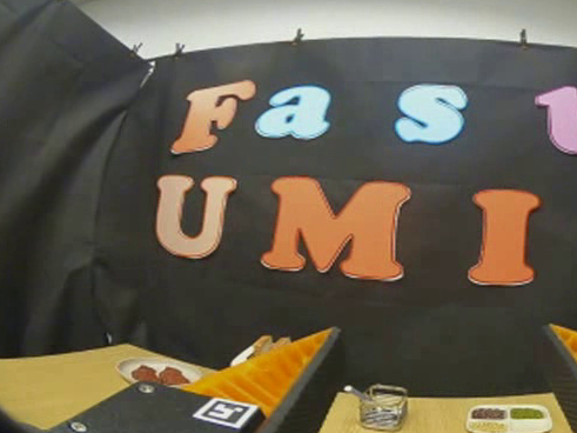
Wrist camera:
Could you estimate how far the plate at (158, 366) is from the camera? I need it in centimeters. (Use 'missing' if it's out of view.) 100.5 cm
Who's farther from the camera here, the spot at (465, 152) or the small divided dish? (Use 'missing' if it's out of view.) the spot at (465, 152)
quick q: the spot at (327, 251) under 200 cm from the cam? yes
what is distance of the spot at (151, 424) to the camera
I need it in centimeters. 8.0 cm
